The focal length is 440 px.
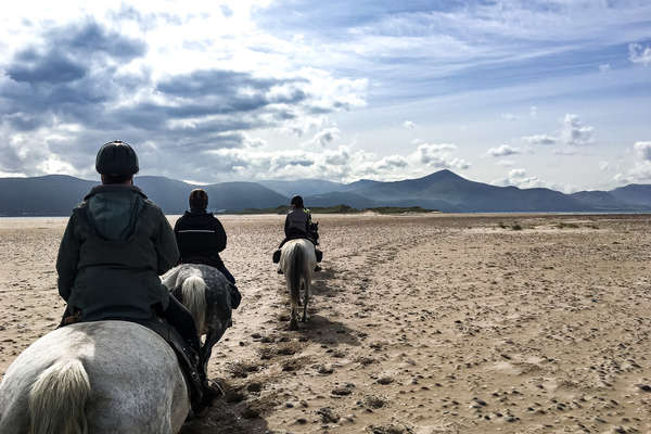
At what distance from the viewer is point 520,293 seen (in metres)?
14.0

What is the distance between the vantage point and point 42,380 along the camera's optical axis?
2.91 m

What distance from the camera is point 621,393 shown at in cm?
664

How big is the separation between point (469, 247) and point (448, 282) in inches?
509

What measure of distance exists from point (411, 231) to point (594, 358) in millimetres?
36885

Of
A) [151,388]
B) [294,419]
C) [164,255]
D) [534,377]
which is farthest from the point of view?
[534,377]

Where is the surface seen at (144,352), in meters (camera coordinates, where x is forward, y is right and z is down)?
(3.58, -1.48, 1.11)

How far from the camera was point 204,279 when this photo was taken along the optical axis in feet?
22.6

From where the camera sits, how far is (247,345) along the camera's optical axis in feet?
30.7

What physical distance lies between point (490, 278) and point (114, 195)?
1554 cm

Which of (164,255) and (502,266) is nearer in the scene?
(164,255)

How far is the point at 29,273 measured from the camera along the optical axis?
18.6 m

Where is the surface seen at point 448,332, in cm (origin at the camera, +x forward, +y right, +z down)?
(1002, 284, 266)

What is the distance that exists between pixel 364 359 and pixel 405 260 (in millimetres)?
14586

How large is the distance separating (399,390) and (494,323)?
4.68 meters

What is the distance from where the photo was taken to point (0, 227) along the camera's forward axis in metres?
57.1

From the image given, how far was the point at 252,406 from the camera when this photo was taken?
650cm

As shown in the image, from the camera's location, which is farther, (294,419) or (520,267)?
(520,267)

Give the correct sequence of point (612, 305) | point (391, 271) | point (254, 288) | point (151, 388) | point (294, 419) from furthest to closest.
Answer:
point (391, 271) → point (254, 288) → point (612, 305) → point (294, 419) → point (151, 388)

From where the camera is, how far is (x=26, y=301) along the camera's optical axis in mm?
13492

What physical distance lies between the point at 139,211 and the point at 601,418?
645 centimetres

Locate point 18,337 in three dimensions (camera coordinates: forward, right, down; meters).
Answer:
(9.73, -6.85, 2.70)

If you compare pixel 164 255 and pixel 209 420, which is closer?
pixel 164 255
